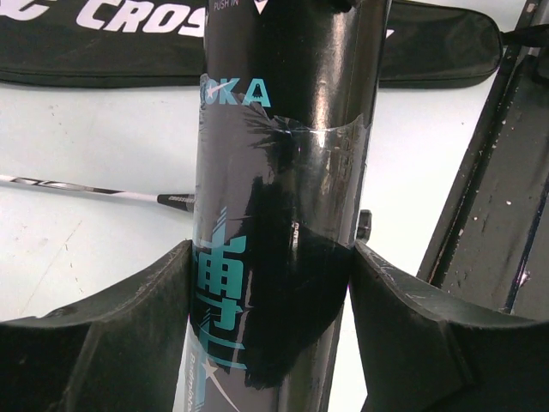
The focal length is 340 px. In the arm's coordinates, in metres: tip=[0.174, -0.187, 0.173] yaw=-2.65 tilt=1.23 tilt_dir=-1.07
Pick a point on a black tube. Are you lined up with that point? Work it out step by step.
Black tube: at (288, 87)
Spot straight below the gripper: (273, 248)
Gap right in the image ≈ 0.009 m
Gap up in the image ≈ 0.034 m
Image right, in the arm's axes = (cos(yaw), sin(yaw)) = (cos(-2.65), sin(-2.65)) = (-0.882, -0.472)
Image up, in the arm's axes = (-sin(yaw), cos(yaw)) = (0.472, -0.882)
Move = gap right × image right + gap up × image up = 0.009 × (-0.882, -0.472) + 0.034 × (0.472, -0.882) = (0.008, -0.034) m
Goal = tip + move = (0.174, -0.187) + (0.008, -0.034) = (0.182, -0.221) m
Distance to move = √(0.008² + (-0.034)²) = 0.035 m
Lined up (within 0.02 m)? 0.035 ≥ 0.02, so no
